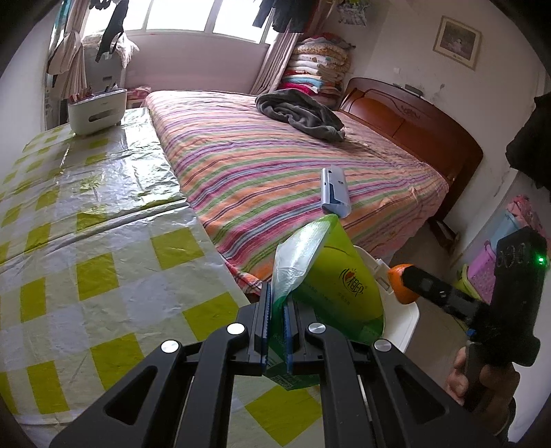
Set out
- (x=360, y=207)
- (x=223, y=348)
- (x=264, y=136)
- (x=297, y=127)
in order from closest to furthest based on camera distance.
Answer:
(x=223, y=348)
(x=360, y=207)
(x=264, y=136)
(x=297, y=127)

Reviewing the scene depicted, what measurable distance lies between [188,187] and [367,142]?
116.2 cm

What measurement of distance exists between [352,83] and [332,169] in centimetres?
237.1

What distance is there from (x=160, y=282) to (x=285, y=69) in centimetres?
290.7

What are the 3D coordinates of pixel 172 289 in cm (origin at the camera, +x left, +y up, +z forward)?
(10.9, -5.9, 20.1)

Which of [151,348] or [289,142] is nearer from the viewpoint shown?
[151,348]

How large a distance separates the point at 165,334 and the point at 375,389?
7.21 inches

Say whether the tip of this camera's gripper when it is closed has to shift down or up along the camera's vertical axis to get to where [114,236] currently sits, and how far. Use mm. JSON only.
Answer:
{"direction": "up", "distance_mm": 32}

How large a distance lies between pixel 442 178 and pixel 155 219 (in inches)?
81.30

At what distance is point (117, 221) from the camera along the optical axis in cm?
23.8

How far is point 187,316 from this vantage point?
0.608ft

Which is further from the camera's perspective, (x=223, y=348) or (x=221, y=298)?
(x=221, y=298)

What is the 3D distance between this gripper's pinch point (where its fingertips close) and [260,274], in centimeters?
15.1

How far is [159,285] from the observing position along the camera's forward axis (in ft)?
0.65

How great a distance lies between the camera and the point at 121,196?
273 mm

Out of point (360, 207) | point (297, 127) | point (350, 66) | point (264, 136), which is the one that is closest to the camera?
point (360, 207)

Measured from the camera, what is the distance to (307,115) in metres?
0.78

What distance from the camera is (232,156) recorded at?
43.6 cm

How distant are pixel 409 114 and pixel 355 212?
2.00 metres

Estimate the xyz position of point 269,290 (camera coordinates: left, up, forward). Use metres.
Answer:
(0.003, -0.030, 0.108)

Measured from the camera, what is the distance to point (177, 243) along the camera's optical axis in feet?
0.81

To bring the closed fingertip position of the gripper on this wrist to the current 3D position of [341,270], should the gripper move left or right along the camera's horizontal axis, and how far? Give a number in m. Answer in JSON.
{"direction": "right", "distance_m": 0.044}

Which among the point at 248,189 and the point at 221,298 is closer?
the point at 221,298

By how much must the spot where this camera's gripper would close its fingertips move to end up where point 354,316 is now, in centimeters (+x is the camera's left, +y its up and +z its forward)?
(-5.7, -2.4, 0.5)

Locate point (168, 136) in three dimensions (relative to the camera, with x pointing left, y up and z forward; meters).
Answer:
(0.318, 0.290, 0.522)

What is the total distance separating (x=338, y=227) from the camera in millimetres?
142

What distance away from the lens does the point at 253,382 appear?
156mm
